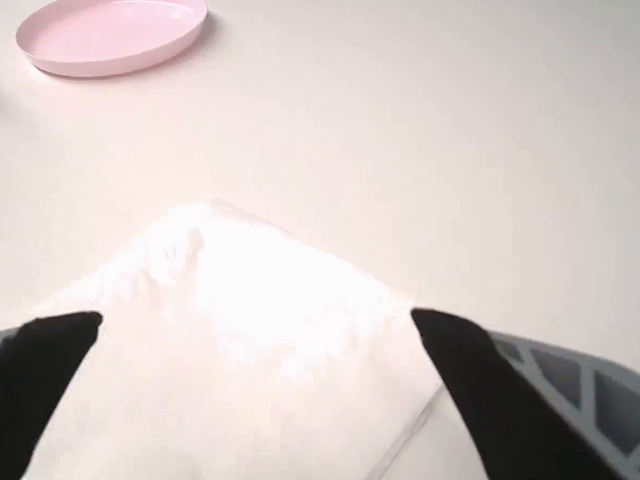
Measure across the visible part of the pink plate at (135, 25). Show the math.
True span ≈ 18.4 cm
Edges: (17, 43), (205, 16)
Apparent span = √((205 - 17)² + (43 - 16)²) = 190 px
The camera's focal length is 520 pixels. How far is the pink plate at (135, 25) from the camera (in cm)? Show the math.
Distance from the camera = focal length × true span / apparent span = 520 × 18.4 / 190 = 50.4 cm
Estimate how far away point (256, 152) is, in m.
0.36
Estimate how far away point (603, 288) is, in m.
0.25
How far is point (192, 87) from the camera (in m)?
0.43
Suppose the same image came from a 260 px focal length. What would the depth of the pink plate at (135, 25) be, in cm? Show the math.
Distance from the camera = focal length × true span / apparent span = 260 × 18.4 / 190 = 25.2 cm
